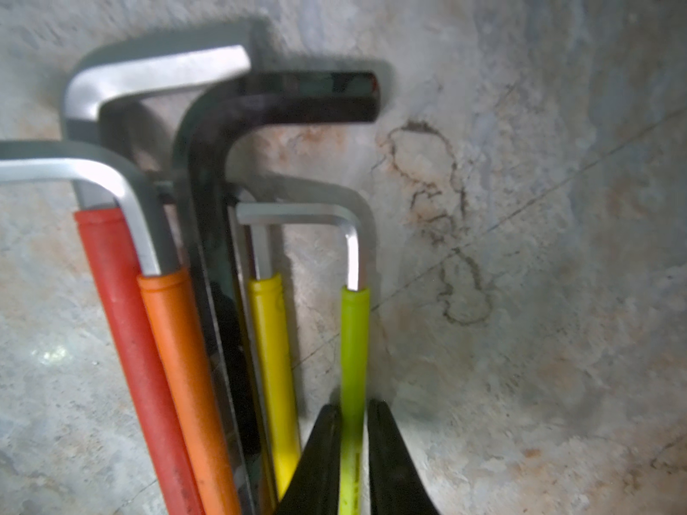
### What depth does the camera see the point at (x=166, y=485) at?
0.093m

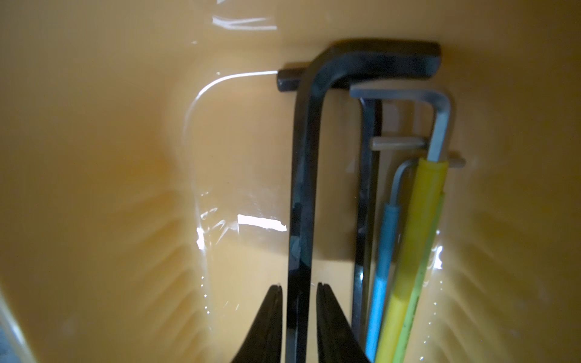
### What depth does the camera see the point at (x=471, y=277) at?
0.090m

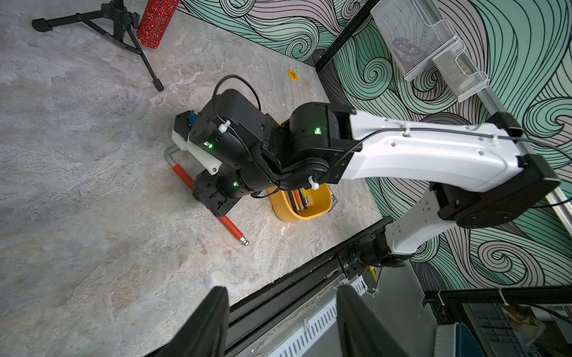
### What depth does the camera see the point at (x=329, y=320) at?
0.462m

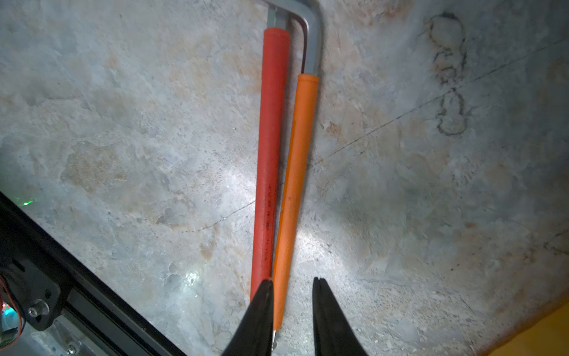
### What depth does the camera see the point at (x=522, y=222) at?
0.108m

